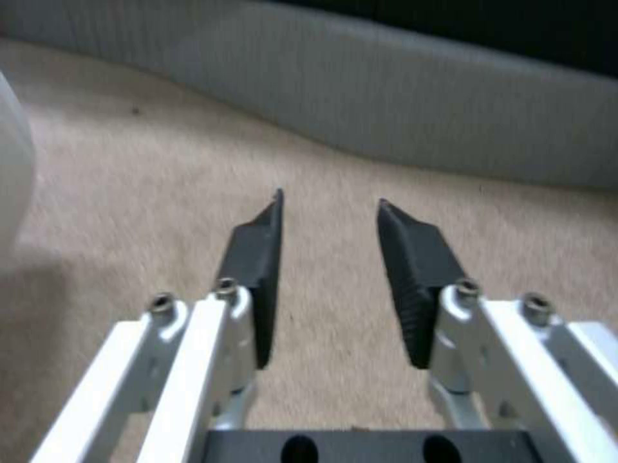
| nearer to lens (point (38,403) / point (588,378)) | Point (588,378) |
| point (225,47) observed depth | 56.0 centimetres |
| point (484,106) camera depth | 50.9 centimetres |
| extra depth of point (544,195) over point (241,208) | 11.8 centimetres |
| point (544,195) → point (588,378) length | 64.3 centimetres |
